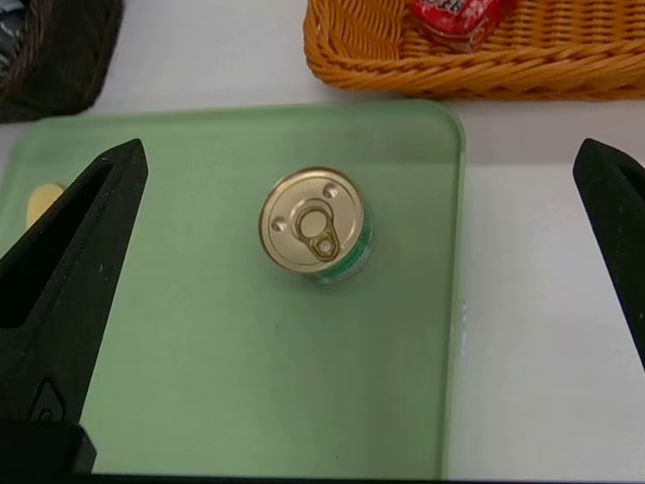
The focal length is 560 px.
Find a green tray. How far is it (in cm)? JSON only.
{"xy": [273, 373], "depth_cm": 33.7}
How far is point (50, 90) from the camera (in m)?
0.45
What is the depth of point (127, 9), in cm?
54.1
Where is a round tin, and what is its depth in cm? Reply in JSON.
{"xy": [315, 220], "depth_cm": 33.2}
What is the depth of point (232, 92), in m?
0.46
